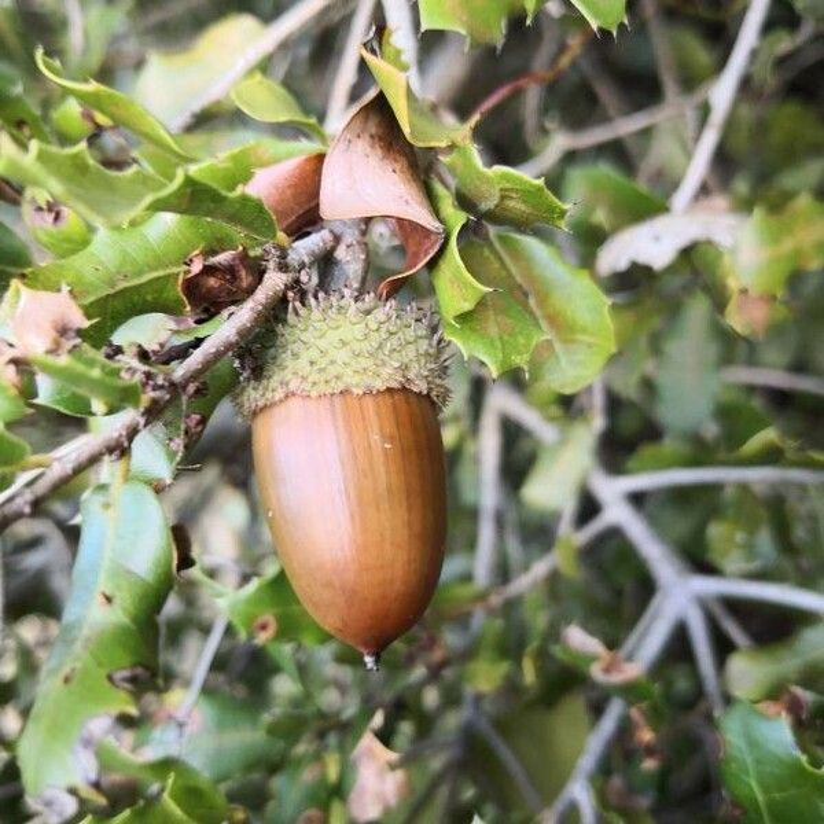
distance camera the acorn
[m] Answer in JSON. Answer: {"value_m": 0.14}
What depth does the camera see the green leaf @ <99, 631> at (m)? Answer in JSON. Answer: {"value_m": 0.15}
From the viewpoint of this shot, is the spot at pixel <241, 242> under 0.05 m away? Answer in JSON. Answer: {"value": false}
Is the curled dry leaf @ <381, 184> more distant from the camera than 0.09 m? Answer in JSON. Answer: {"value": true}
